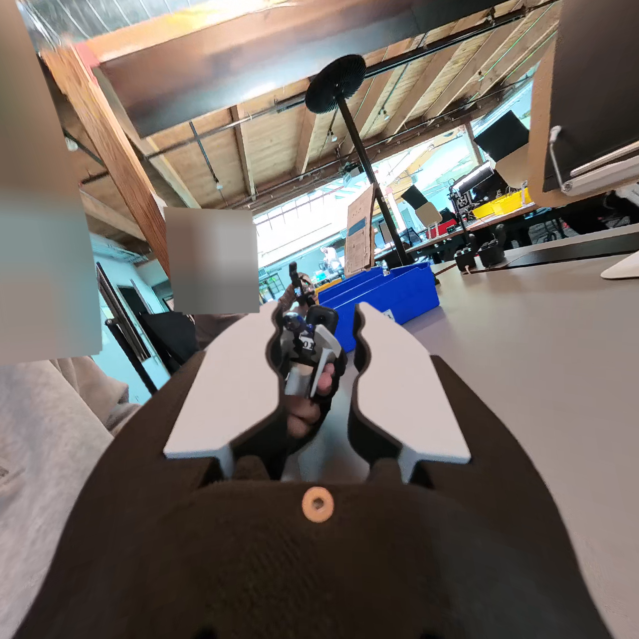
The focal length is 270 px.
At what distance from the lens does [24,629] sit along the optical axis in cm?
4.0

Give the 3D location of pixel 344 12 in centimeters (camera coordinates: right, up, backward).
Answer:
(20.3, 244.5, -213.5)

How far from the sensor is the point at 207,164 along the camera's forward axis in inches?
176.88

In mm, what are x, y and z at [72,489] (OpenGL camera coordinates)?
(-201, -138, -218)

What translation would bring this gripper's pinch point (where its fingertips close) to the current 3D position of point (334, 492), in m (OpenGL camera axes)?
(0.003, -0.041, 0.093)

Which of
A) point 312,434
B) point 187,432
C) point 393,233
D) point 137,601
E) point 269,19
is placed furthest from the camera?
point 269,19

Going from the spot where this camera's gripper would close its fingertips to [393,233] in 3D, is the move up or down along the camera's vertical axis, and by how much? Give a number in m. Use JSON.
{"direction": "up", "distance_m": 0.574}

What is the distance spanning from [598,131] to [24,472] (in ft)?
2.215

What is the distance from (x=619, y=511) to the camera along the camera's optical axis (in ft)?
0.460

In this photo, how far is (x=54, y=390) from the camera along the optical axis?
0.258 meters

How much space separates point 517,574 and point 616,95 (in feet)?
1.654

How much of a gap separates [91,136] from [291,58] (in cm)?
157.6

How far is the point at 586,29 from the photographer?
0.339 metres

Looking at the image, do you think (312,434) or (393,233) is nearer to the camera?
(312,434)

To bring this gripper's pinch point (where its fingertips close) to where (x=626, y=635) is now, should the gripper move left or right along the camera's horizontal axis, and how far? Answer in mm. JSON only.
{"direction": "right", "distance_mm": 121}

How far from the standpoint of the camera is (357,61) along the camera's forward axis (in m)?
1.526

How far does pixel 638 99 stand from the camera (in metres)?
0.289

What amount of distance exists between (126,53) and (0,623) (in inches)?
115.48

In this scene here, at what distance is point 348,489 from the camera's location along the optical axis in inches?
2.10

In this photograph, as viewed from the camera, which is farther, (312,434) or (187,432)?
(312,434)

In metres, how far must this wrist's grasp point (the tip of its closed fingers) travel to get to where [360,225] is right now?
1.435

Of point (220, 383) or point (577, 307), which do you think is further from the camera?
point (577, 307)

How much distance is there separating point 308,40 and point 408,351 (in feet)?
9.839

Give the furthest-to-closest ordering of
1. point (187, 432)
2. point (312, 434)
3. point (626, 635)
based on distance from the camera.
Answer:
point (312, 434)
point (626, 635)
point (187, 432)

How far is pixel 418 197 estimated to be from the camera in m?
2.748

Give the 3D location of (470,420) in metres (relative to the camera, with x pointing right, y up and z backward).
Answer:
(0.041, -0.027, -0.072)

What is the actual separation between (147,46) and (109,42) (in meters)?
0.225
